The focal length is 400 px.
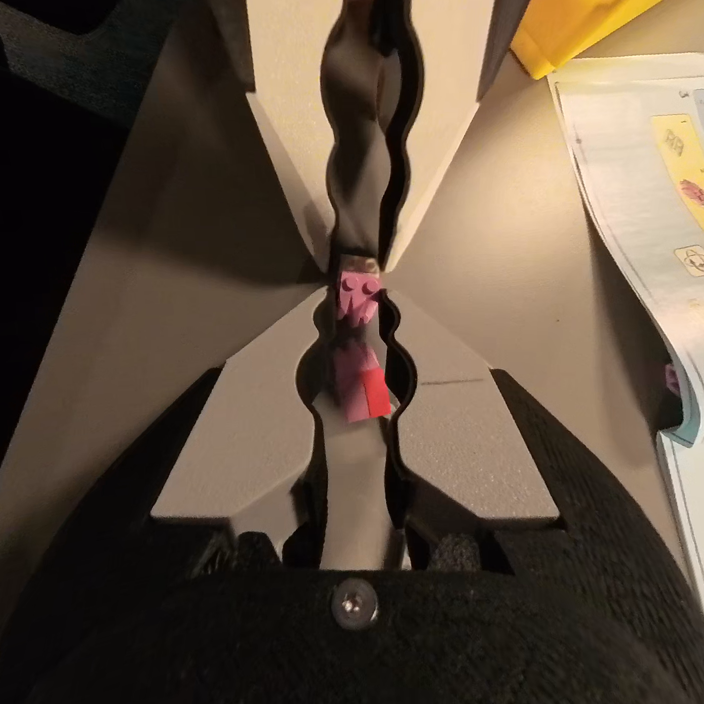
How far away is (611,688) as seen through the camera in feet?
0.15

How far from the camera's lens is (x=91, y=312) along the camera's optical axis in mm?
137

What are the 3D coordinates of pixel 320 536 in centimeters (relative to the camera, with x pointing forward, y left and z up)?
(14.6, 1.1, -6.5)

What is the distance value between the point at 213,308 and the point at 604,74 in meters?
0.23

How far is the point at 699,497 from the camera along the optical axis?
0.18 metres

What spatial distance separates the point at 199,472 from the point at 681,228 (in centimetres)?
23.3

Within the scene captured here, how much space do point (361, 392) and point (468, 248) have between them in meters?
0.08

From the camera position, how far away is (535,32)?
5.96 inches

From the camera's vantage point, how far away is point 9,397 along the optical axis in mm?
215

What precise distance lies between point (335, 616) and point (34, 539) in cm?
12.5

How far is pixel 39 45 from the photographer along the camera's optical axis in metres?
0.79

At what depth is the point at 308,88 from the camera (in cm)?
10.6

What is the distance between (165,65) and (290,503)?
169 millimetres

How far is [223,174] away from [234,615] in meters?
0.14

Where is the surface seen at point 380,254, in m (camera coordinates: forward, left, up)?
(0.153, -0.011, 0.039)

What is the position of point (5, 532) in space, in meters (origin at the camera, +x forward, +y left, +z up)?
(0.127, 0.106, -0.054)

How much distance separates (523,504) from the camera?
67 mm

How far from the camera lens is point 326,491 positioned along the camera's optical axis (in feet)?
0.47
